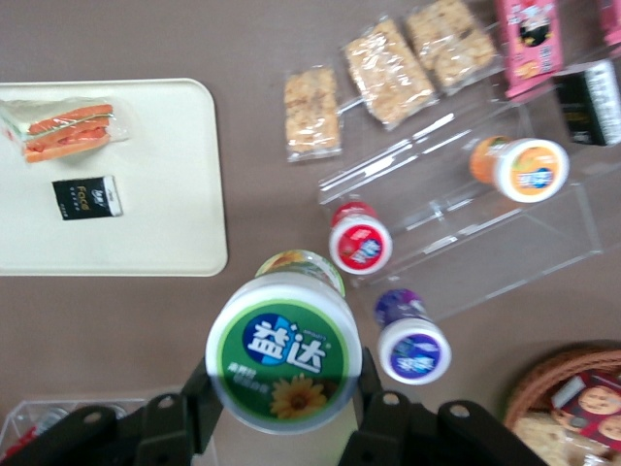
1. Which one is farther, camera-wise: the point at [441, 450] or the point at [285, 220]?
the point at [285, 220]
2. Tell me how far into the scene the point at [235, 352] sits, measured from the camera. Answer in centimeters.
~12.7 cm
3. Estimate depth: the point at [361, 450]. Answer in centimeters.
~7.8 cm
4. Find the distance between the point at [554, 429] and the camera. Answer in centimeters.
~52.9 cm
